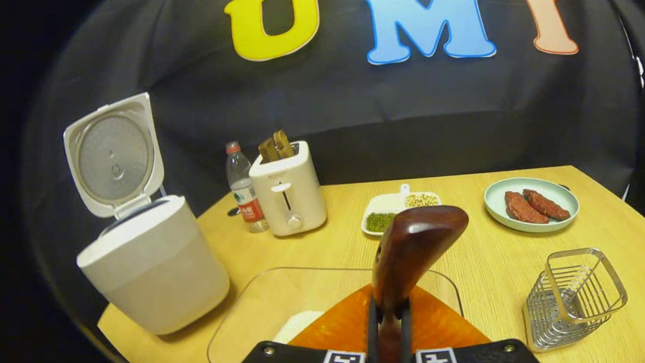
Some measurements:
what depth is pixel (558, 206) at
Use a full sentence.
In camera coordinates, pixel (558, 206) has a depth of 28.1cm.
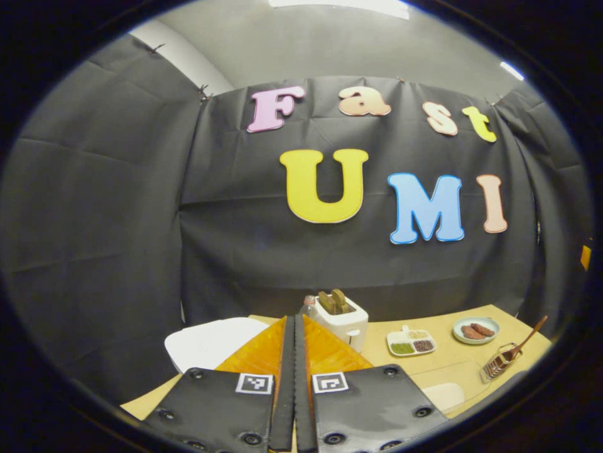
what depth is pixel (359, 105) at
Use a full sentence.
In camera coordinates, pixel (359, 105) has a depth of 78.0cm.
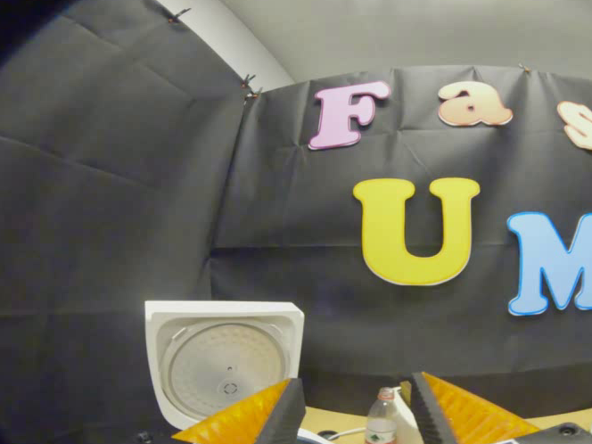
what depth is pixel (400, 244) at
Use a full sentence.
In camera coordinates, pixel (400, 244) has a depth of 73.8cm.
